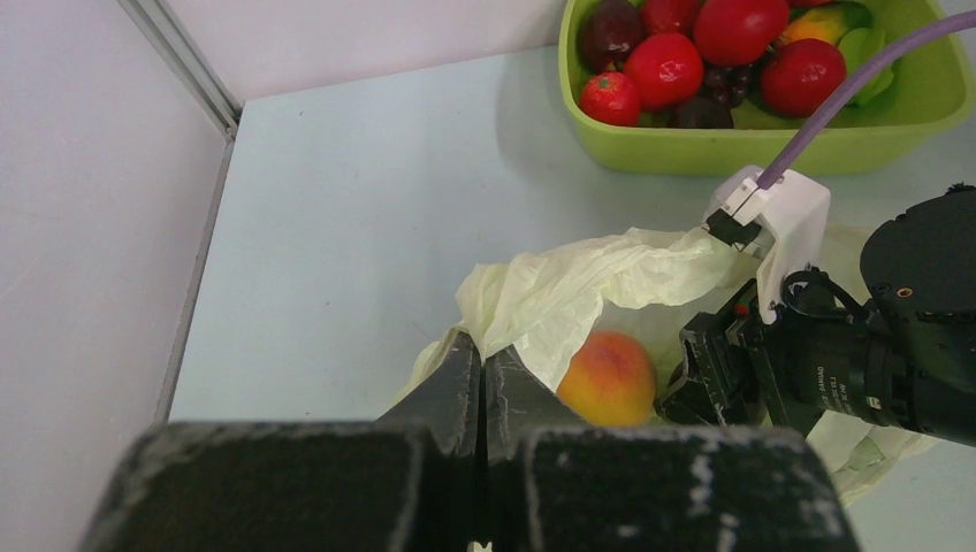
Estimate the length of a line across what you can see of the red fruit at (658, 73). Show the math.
Real size ≈ 6.7 cm
Edges: (636, 85), (697, 53)
Apparent size = √((697 − 636)² + (85 − 53)²) = 69 px
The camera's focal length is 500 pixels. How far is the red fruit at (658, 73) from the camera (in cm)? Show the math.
Distance from the camera = focal length × real size ÷ apparent size = 500 × 6.7 ÷ 69 = 48.6 cm
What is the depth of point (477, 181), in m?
0.540
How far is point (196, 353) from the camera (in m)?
0.477
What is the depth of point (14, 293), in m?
0.380
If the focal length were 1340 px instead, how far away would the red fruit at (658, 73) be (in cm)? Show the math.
Distance from the camera = focal length × real size ÷ apparent size = 1340 × 6.7 ÷ 69 = 130.1 cm
